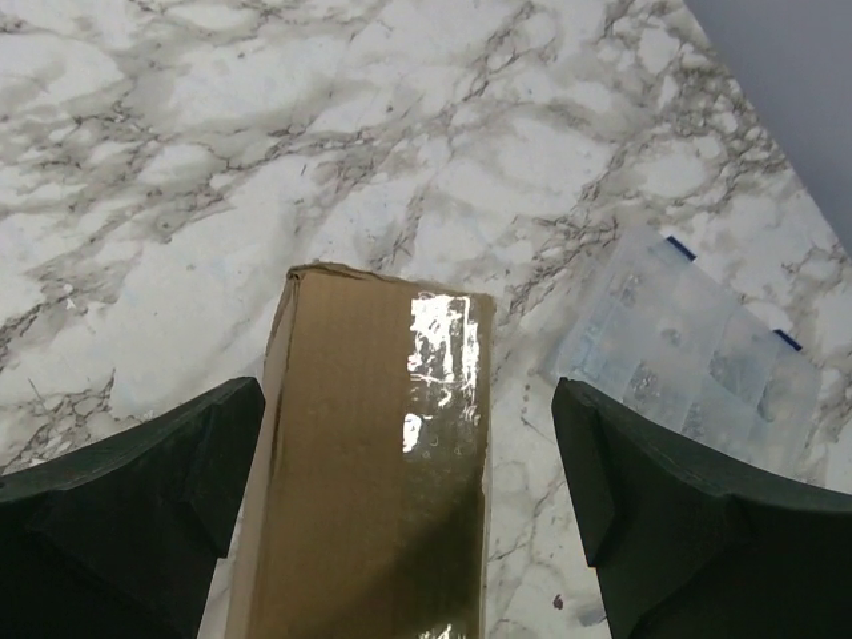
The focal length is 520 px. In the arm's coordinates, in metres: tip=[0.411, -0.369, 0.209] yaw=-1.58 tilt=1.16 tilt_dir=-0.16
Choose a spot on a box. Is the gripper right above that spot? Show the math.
Box: at (362, 539)
Going straight down, the gripper lands at: (406, 392)
Offset right in the image ≈ -0.012 m
Offset up in the image ≈ -0.039 m
Image right, in the arm's axes = (cos(yaw), sin(yaw)) = (cos(-1.58), sin(-1.58)) = (-0.009, -1.000)
Image up, in the arm's axes = (-sin(yaw), cos(yaw)) = (1.000, -0.009)
Move = offset right × image right + offset up × image up = -0.012 × (-0.009, -1.000) + (-0.039) × (1.000, -0.009) = (-0.039, 0.012) m
Target = tip + move = (0.411, -0.369) + (-0.039, 0.012) = (0.372, -0.357) m
Length of the move = √((-0.039)² + 0.012²) = 0.041 m
Lined up (within 0.02 m)? 0.041 ≥ 0.02, so no
